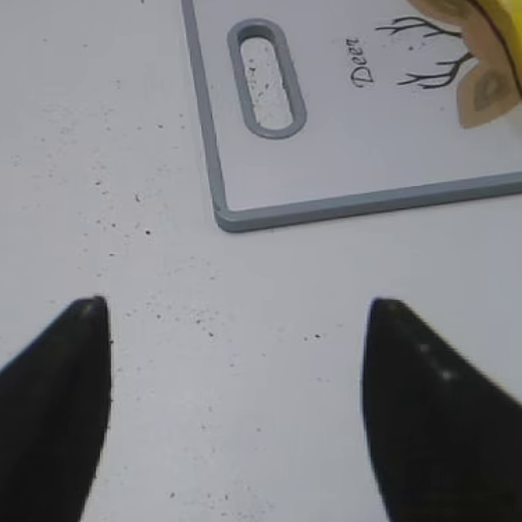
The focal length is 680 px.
Counting only the direction the gripper points, the board located at (388, 168) is ahead of the jaw tips by 27.7 centimetres.
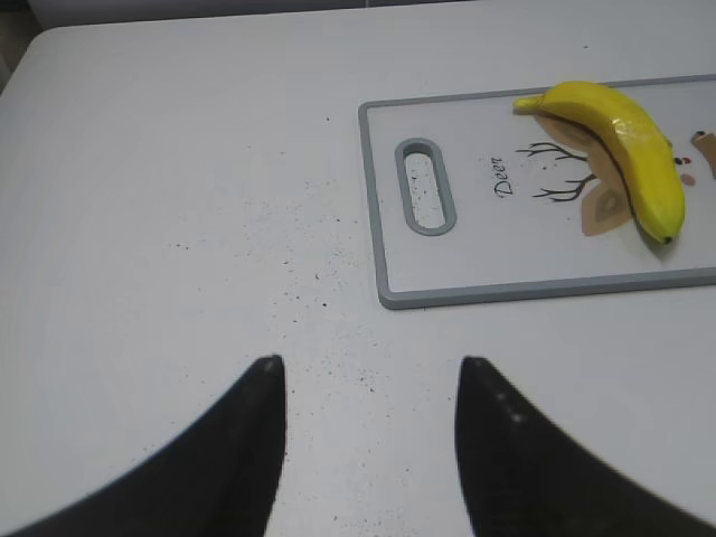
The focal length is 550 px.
Counting only the direction the gripper points, the board located at (385, 263) is ahead of the jaw tips by 27.6 centimetres.
